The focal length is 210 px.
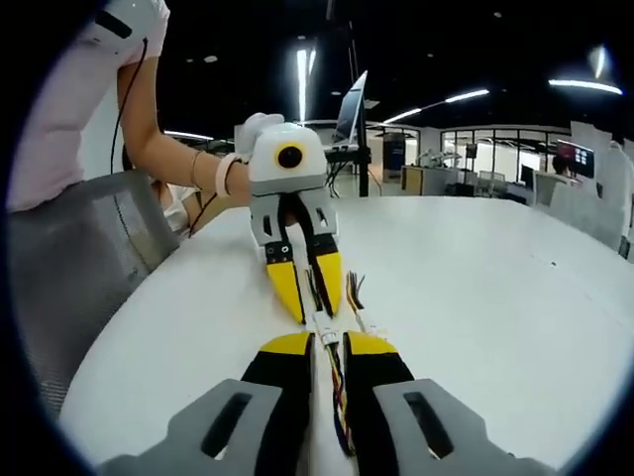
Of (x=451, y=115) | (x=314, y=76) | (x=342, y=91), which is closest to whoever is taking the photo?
(x=314, y=76)

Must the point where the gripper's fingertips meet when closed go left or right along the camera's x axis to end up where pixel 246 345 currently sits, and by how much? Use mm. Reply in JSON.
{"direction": "left", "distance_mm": 67}

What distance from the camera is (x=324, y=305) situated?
161mm

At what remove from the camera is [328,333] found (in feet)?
0.453

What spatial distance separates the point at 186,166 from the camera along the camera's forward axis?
0.858 ft

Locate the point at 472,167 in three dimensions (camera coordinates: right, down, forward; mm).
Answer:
(3825, -1952, 4187)

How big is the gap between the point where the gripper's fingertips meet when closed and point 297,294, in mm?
43

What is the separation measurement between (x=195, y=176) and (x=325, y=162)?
0.675 feet

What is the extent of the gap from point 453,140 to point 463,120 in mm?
739

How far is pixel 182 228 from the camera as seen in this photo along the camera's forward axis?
0.682 metres

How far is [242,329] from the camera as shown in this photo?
14.6 cm

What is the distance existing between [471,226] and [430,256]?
0.198 metres

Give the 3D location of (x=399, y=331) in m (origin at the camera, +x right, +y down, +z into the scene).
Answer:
(0.056, 0.066, 0.138)

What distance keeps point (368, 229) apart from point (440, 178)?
16.431ft

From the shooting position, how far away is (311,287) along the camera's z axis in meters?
0.191

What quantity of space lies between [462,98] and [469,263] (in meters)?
5.199

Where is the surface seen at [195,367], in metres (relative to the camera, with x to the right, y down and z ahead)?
(-0.088, 0.086, 0.105)

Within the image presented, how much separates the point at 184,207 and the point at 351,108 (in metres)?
0.709

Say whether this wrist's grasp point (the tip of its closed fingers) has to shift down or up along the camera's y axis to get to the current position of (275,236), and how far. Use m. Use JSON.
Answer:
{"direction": "up", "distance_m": 0.061}

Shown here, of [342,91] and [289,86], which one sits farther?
[342,91]

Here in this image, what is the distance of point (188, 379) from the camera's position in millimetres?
95

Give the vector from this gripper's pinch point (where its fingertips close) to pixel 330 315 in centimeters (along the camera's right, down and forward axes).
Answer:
(-0.6, 0.1, 2.7)

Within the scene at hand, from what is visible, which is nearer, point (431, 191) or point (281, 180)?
point (281, 180)

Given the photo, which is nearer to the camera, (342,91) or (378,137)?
(342,91)

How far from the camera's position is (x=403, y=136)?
5.001 metres

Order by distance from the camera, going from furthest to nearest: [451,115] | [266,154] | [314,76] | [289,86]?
[451,115]
[289,86]
[314,76]
[266,154]

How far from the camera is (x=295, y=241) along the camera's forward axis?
30.6 centimetres
